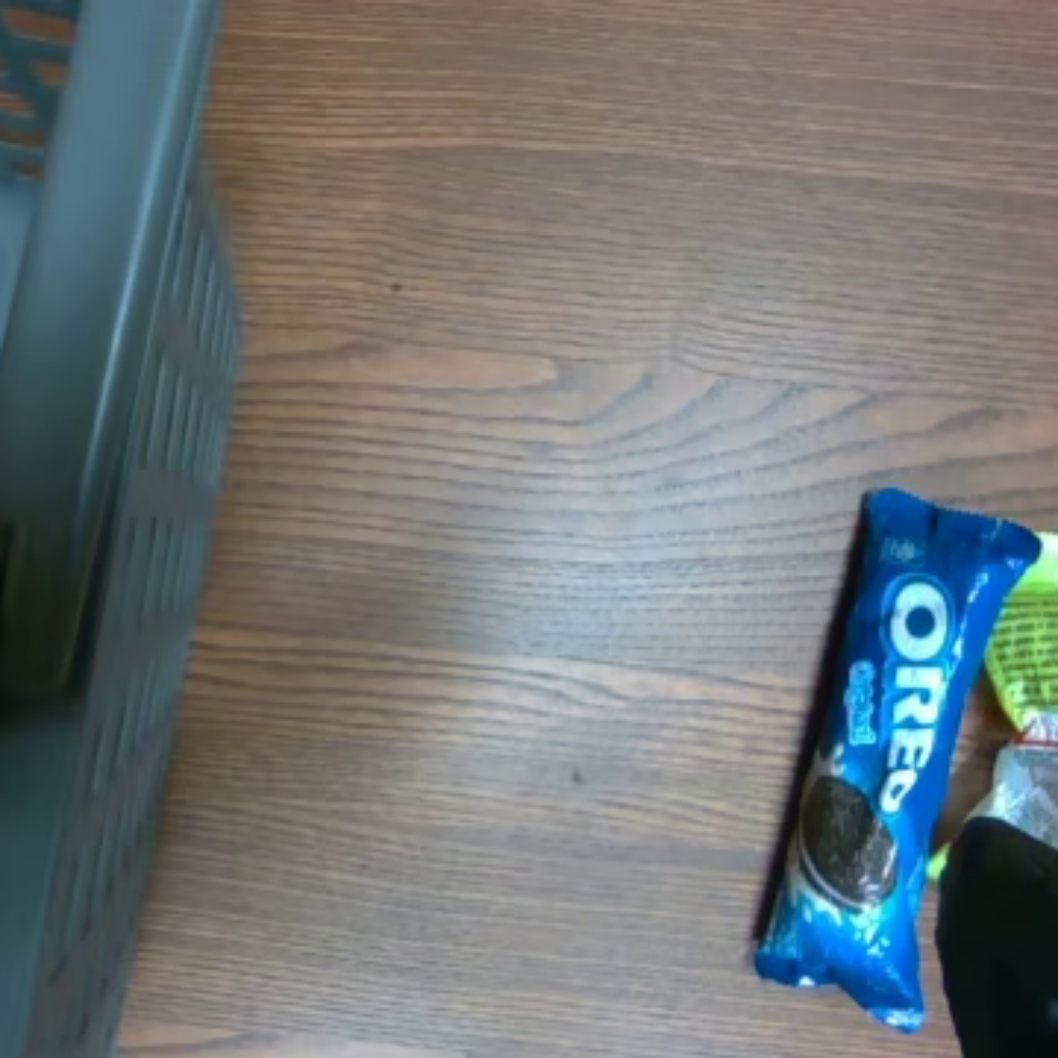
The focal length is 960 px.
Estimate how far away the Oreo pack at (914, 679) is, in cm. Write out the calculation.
Real size: about 18.8 cm
Edge pixels: (838, 985), (957, 512)
Apparent size = sqrt((957 - 838)^2 + (985 - 512)^2) = 488 px
Distance from the camera = focal length * real size / apparent size = 960 * 18.8 / 488 = 37.0 cm
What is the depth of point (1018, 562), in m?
0.354
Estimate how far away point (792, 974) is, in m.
0.371
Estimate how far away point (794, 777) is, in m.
0.392
